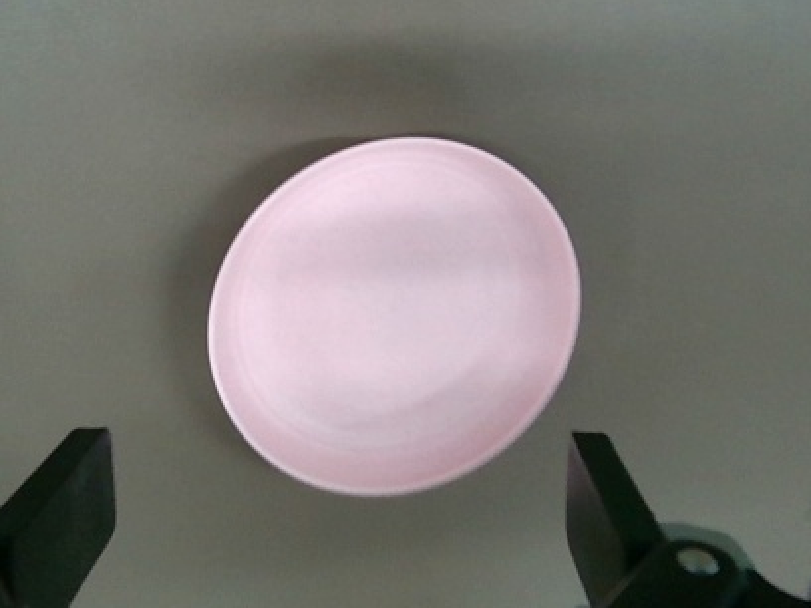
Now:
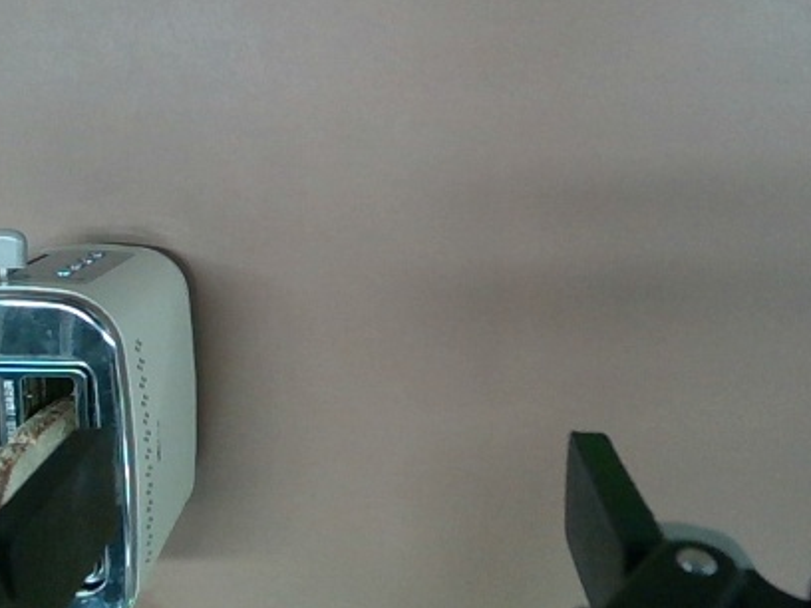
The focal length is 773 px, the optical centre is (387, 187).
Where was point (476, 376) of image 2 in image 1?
[316, 529]
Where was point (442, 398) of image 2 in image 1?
[265, 567]
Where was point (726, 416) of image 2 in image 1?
hidden
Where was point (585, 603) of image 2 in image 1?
on the gripper
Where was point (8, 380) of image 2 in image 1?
out of view
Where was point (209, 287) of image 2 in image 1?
out of view
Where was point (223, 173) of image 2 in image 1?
out of view
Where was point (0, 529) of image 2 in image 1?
on the gripper
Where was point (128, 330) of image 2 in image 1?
out of view
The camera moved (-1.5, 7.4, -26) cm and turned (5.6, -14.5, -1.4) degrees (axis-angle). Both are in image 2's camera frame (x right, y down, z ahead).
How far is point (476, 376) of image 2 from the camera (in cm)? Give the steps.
Same point in image 1: (316, 529)
Lens distortion: small
Corrected for the turn = (316, 529) rotated by (-5.6, 14.5, 1.4) degrees = (505, 628)
Shift in y = 628 - 376 = 252 px
Pixels from centre = 628 - 187 = 441 px
Depth = (focal length * move down - pixels from centre * move ahead) / shift = (773 * 7.4 - 441 * (-26)) / 252 = (5720.2 - (-11466)) / 252 = 17186.2 / 252 = 68.2 cm
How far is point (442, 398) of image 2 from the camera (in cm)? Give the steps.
Same point in image 1: (265, 567)
Lens distortion: small
Corrected for the turn = (265, 567) rotated by (-5.6, 14.5, 1.4) degrees = (450, 661)
Shift in y = 661 - 398 = 263 px
Pixels from centre = 661 - 187 = 474 px
Depth = (focal length * move down - pixels from centre * move ahead) / shift = (773 * 7.4 - 474 * (-26)) / 263 = (5720.2 - (-12324)) / 263 = 18044.2 / 263 = 68.6 cm
